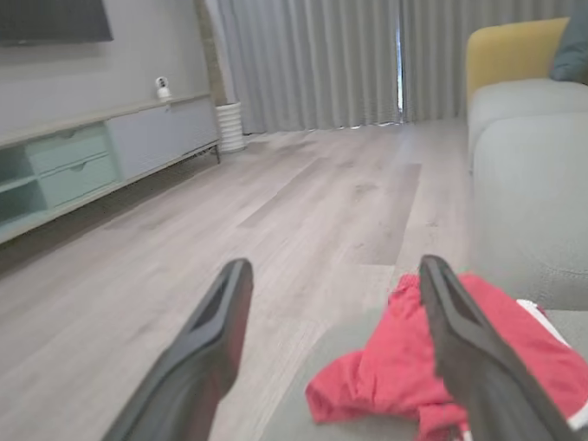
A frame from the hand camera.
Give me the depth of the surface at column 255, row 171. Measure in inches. Roughly 108.0 inches.
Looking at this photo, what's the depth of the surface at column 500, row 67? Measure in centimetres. 247.1 centimetres from the camera.
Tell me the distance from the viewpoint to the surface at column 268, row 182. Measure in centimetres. It's 245.7 centimetres away.
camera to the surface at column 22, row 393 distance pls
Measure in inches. Around 40.9 inches.
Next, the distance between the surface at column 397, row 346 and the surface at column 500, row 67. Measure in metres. approx 2.623 metres
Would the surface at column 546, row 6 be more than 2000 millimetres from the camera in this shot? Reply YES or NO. YES
